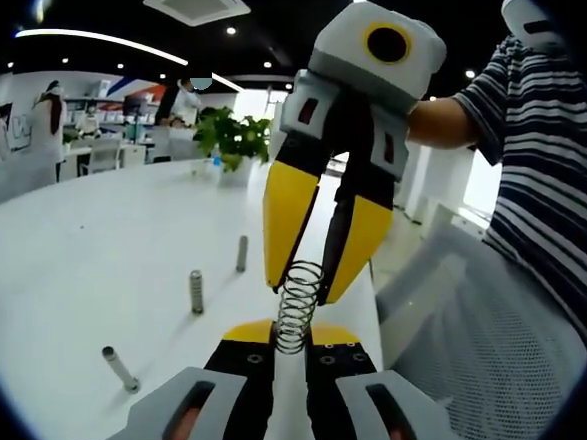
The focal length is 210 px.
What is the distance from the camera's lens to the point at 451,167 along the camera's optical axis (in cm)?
344.0

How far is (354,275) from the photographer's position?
7.8 centimetres

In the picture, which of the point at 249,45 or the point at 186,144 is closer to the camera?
the point at 186,144

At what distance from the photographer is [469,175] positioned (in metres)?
3.05

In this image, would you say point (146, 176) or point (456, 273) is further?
point (146, 176)

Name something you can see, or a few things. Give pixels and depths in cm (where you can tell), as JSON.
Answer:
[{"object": "potted plant", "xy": [228, 140], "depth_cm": 80.5}, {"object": "striped shirt", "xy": [549, 175]}, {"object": "spring", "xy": [298, 303]}]

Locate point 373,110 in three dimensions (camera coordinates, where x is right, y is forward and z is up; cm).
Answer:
(5.1, 11.6, 7.0)

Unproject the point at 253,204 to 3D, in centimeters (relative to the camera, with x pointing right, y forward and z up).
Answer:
(-12.6, 65.9, 4.9)

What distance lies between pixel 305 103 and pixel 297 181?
53 millimetres

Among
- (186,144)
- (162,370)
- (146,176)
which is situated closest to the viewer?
(162,370)

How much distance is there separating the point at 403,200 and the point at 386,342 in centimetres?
486.0

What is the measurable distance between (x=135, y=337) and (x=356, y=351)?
21.9cm

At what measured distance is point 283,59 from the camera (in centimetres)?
335.2

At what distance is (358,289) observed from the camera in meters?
0.33

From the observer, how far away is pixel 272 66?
3.81 meters

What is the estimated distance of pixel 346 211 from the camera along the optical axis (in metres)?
0.09

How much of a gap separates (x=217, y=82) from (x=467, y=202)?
635.7cm

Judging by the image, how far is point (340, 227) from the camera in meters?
0.09
